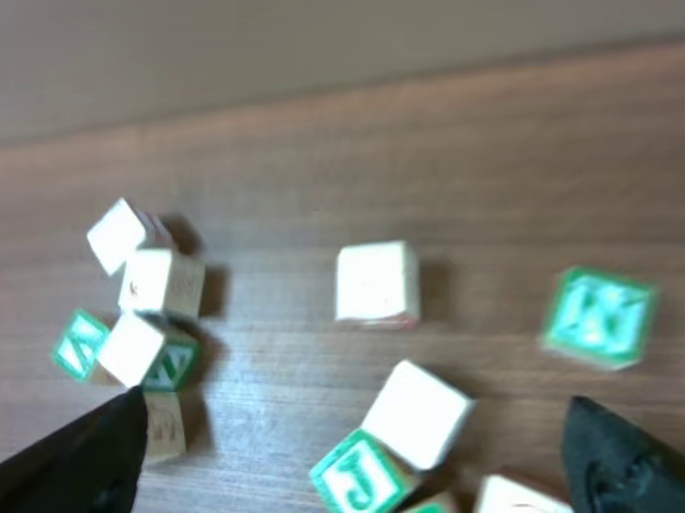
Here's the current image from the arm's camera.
> After turning the printed photo 180 degrees, which side of the green-letter block at pixel column 85, row 332 is the green-lettered block at pixel column 364, row 483 on, left or right?
left
> To approach the green-letter block at pixel column 85, row 332 from the side facing the plain-faced block at pixel column 377, row 266, do I come in from the right or left, in the camera view?
right
